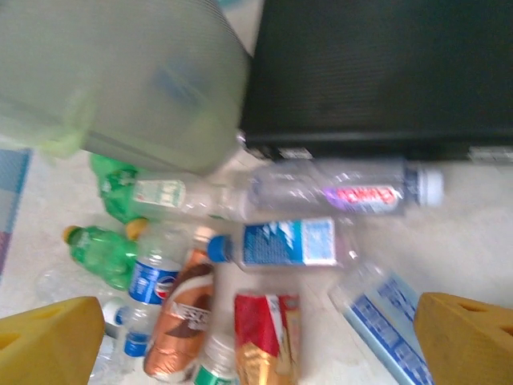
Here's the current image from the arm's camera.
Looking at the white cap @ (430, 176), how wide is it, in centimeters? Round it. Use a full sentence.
The span of the white cap @ (430, 176) from edge to edge is 2cm.
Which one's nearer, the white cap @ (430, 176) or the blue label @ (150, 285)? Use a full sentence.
The white cap @ (430, 176) and the blue label @ (150, 285) differ in depth, and the closer of them is the white cap.
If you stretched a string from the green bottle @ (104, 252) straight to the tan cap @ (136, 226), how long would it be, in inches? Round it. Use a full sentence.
The segment joining the green bottle @ (104, 252) and the tan cap @ (136, 226) has a length of 2in.
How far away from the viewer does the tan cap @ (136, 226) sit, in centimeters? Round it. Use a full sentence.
The camera sees the tan cap @ (136, 226) at a depth of 41cm.
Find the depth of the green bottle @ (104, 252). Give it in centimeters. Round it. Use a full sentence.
Relative to the camera, the green bottle @ (104, 252) sits at a depth of 41cm.
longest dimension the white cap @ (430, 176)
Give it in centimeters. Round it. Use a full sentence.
Judging from the image, the white cap @ (430, 176) is about 3cm long.
